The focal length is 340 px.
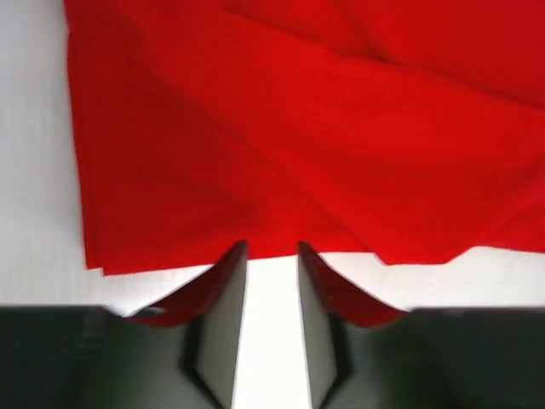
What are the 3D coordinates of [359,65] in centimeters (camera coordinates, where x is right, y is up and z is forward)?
(4.6, 7.7, 17.0)

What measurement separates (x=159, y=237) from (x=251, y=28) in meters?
0.108

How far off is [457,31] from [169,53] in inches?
6.23

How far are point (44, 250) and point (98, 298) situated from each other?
0.116ft

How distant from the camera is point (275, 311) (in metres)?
0.209

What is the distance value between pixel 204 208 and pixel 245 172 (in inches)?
1.09

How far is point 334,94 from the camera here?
0.172 metres

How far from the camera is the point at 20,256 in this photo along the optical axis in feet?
0.507

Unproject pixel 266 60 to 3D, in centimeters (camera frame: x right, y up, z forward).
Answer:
(-0.2, 7.3, 15.6)

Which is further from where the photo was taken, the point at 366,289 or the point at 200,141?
the point at 366,289

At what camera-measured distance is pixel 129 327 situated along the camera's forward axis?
0.040 meters

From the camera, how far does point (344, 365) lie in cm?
6.1

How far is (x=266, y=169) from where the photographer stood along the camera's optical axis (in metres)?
0.174

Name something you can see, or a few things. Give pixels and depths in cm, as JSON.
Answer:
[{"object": "red t-shirt", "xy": [298, 128], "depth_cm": 17.3}]

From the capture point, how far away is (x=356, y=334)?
5.2 cm

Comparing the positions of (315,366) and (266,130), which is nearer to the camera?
(315,366)

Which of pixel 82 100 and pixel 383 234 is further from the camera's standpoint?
pixel 383 234

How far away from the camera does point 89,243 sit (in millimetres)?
156
